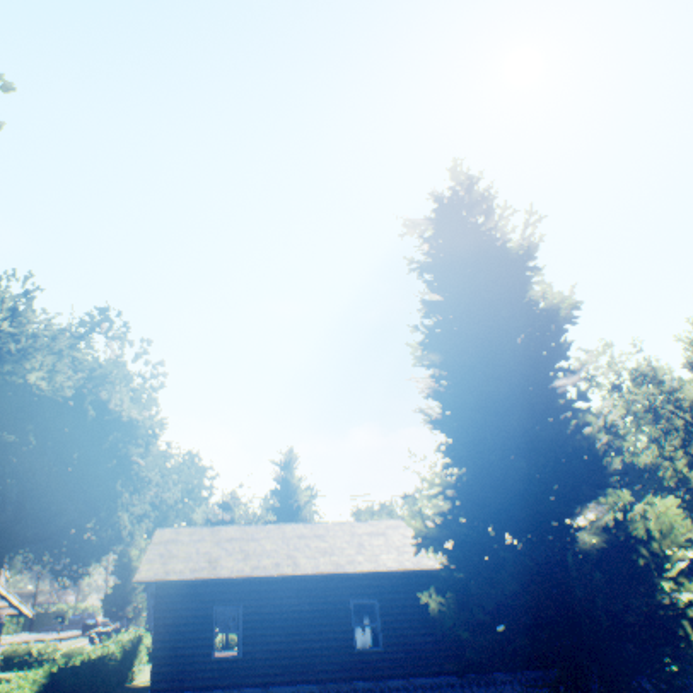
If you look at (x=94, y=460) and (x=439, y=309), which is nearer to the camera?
(x=439, y=309)

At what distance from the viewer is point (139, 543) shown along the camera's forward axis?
7389 cm

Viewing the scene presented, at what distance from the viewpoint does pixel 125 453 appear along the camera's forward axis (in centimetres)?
3361

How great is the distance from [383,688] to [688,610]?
390 inches

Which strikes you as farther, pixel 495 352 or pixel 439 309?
pixel 439 309

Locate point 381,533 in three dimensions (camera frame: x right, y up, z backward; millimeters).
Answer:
(1325, -8084, -25316)

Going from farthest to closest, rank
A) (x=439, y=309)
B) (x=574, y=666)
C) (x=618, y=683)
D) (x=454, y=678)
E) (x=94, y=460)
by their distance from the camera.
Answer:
(x=94, y=460) → (x=439, y=309) → (x=454, y=678) → (x=574, y=666) → (x=618, y=683)

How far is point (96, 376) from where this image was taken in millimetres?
33430

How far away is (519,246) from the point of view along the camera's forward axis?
22318 millimetres

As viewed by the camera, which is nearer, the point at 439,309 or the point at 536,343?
the point at 536,343

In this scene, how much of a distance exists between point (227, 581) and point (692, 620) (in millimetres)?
14399

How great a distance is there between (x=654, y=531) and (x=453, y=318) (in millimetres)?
9276

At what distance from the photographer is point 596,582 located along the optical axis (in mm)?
16228

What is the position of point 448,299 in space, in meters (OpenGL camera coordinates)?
(3.99, 2.04, -23.04)

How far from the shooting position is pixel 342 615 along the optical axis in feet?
68.7

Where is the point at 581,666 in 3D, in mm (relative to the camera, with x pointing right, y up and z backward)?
(6724, -9322, -18175)

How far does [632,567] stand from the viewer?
1748 cm

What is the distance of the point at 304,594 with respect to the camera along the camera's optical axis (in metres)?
20.9

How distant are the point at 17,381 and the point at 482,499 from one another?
957 inches

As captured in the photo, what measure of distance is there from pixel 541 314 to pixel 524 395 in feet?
13.4

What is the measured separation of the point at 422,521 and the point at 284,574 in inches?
211

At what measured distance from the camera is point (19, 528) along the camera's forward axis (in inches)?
1349

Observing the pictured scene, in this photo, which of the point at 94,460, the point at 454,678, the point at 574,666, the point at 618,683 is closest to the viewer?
the point at 618,683
